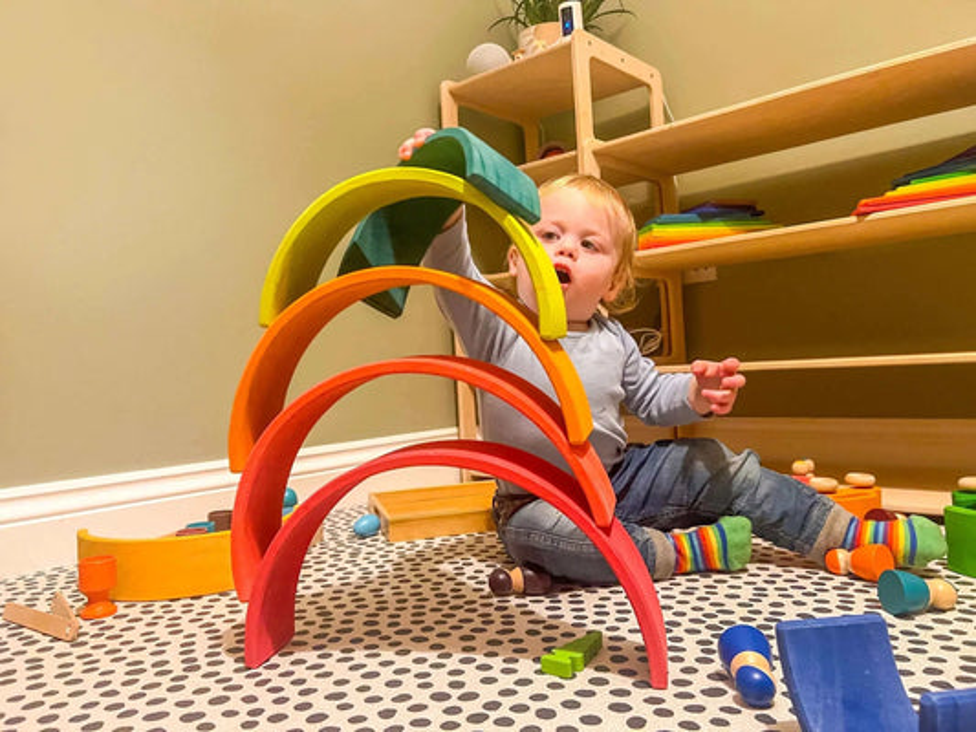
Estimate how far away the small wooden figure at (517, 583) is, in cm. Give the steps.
Edges: (488, 582), (553, 581)
True size ≈ 9.0 cm
Size in pixels = sqrt((553 - 488)^2 + (582 - 581)^2) = 65 px
Focal length ≈ 720 px
Distance from the camera = focal length * true size / size in pixels = 720 * 9.0 / 65 = 99.7 cm
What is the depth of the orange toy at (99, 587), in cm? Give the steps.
Edges: (97, 555), (97, 619)
True size ≈ 8.9 cm
Size in pixels = 619 - 555 = 64 px
Distance from the camera = focal length * true size / size in pixels = 720 * 8.9 / 64 = 100.1 cm
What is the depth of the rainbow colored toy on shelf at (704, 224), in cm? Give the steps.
Edges: (638, 234), (764, 212)
True size ≈ 30.0 cm
Size in pixels = sqrt((764 - 638)^2 + (234 - 212)^2) = 128 px
Distance from the camera = focal length * true size / size in pixels = 720 * 30.0 / 128 = 168.8 cm
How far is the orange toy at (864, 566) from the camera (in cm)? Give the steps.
Edges: (826, 569), (895, 560)
True size ≈ 9.5 cm
Size in pixels = sqrt((895 - 826)^2 + (569 - 560)^2) = 70 px
Distance from the camera = focal length * true size / size in pixels = 720 * 9.5 / 70 = 97.7 cm
